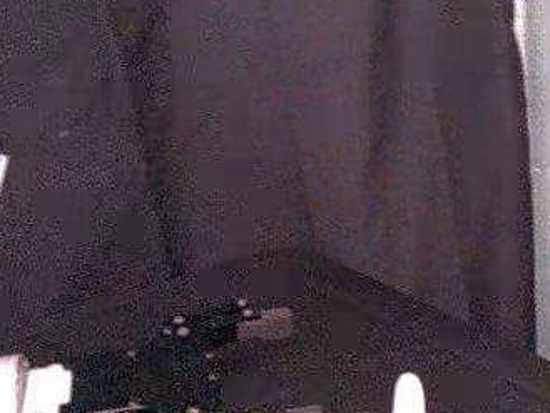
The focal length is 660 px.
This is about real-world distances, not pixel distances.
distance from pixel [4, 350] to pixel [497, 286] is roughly 61.8 centimeters
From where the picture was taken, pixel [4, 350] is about 74.0 centimeters away.
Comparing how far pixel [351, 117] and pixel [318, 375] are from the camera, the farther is pixel [351, 117].
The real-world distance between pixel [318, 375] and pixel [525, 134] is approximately 45.9 centimeters.
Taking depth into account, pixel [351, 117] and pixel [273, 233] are 18.7 centimeters apart.
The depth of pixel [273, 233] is 89.6 centimeters.
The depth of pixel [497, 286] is 89.6 centimeters.
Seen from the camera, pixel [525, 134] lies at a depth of 83.5 centimeters.
